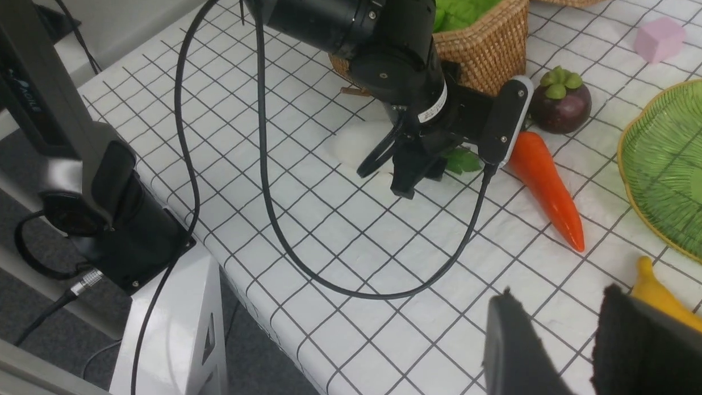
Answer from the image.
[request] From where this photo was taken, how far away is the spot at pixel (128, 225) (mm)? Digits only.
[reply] 548
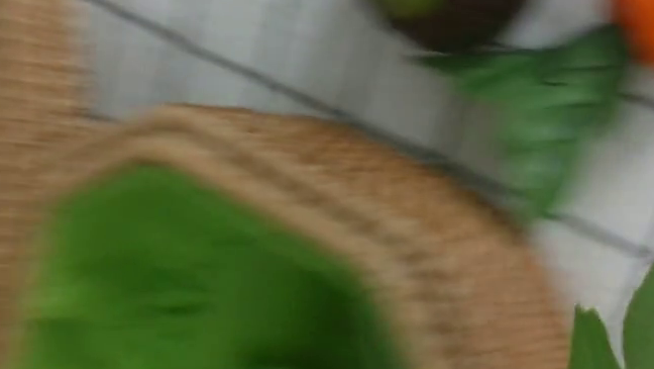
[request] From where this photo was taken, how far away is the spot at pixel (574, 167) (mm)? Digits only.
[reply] 333
